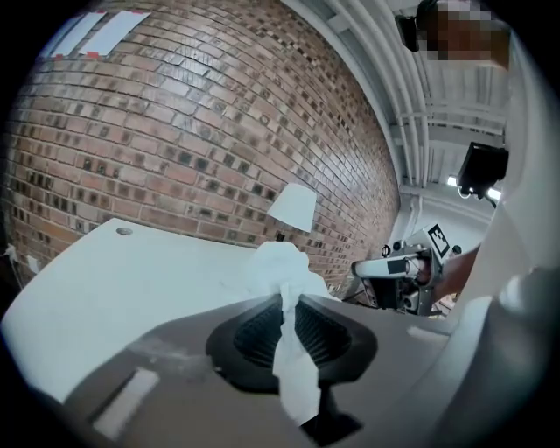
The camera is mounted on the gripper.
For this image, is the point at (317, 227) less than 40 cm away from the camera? nope
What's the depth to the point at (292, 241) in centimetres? 82.8
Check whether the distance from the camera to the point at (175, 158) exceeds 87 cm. nope
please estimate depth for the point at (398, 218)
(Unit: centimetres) 246.8
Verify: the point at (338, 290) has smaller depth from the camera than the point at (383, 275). nope
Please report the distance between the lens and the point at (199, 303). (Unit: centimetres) 22.0
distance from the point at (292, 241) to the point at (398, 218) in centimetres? 306.4
